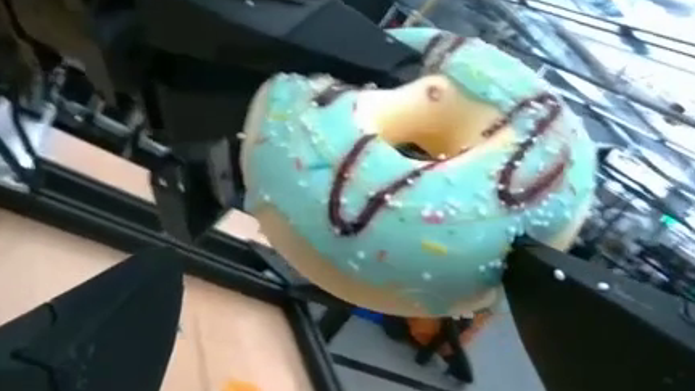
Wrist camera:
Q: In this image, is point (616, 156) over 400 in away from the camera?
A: no
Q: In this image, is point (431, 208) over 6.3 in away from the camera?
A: no
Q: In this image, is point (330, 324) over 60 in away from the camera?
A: no
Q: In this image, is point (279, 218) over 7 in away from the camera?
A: no
